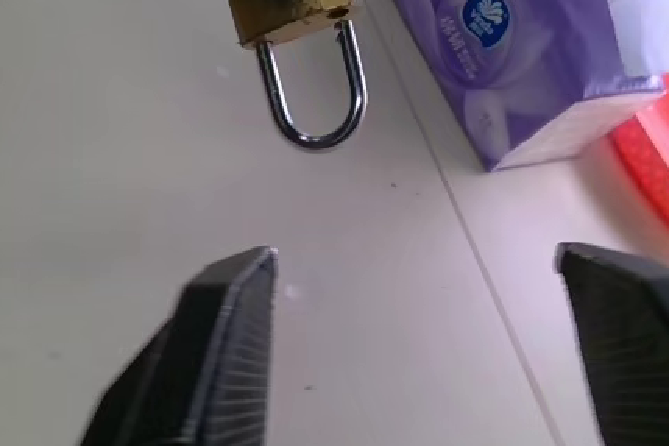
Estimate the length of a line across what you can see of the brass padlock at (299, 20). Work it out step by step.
Physical span ≈ 2.6 cm
Edge pixels: (241, 39), (356, 3)
Apparent span = √((356 - 241)² + (39 - 3)²) = 121 px
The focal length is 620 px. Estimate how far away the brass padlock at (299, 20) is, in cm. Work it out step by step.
Distance from the camera = focal length × physical span / apparent span = 620 × 2.6 / 121 = 13.3 cm
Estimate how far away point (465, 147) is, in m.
0.330
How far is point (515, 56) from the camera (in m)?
0.288
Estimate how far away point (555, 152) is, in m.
0.343
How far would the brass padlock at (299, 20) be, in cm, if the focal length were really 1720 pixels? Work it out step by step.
Distance from the camera = focal length × physical span / apparent span = 1720 × 2.6 / 121 = 37.0 cm
